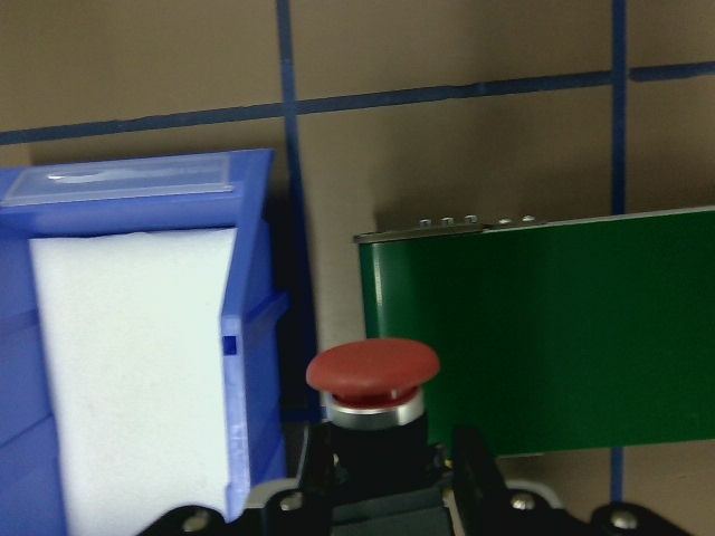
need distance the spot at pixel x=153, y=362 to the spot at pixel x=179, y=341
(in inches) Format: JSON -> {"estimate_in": 1.0}
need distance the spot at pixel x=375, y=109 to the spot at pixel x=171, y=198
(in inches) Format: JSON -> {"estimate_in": 6.3}
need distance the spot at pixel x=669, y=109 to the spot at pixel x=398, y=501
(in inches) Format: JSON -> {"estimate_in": 14.8}
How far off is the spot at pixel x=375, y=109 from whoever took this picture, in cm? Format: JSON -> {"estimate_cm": 38.4}
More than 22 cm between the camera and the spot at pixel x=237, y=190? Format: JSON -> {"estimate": true}
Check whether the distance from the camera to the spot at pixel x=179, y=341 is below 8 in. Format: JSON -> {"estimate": false}
